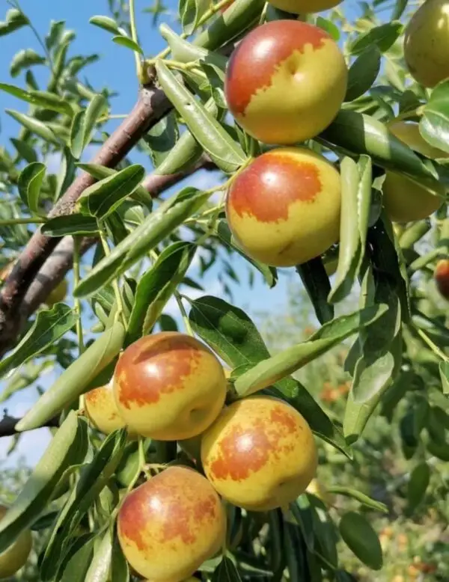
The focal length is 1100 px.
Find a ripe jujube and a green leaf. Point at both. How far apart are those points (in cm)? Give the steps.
Ripe jujube: pixel (286, 81), depth ~ 33.8 cm
Green leaf: pixel (306, 351), depth ~ 35.7 cm
Offset across the image ~ 8.4 cm
Depth offset = 35.7 - 33.8 = 1.9 cm
Total distance = sqrt(offset across the image**2 + depth offset**2) = sqrt(8.4**2 + 1.9**2) = 8.6 cm
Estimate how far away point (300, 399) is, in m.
0.414
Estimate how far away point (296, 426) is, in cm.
37.4
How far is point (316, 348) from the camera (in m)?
0.355
